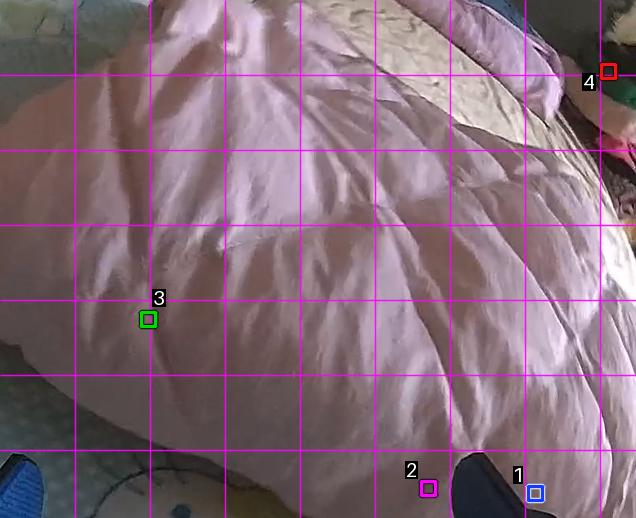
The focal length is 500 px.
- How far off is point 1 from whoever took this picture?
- 5.7 inches
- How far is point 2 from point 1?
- 1.8 inches
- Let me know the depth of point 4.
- 60.5 inches
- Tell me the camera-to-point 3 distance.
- 4.2 inches
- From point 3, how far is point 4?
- 76.7 inches
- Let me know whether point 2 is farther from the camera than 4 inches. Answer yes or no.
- Yes
